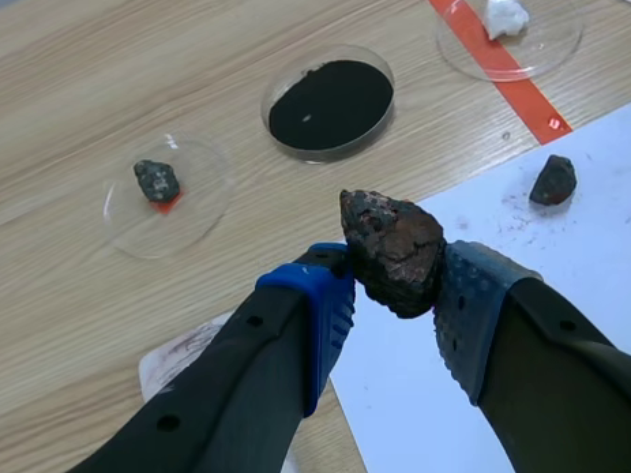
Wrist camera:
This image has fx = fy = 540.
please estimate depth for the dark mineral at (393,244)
130 mm.
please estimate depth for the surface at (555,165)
274 mm.
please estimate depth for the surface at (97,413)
299 mm.
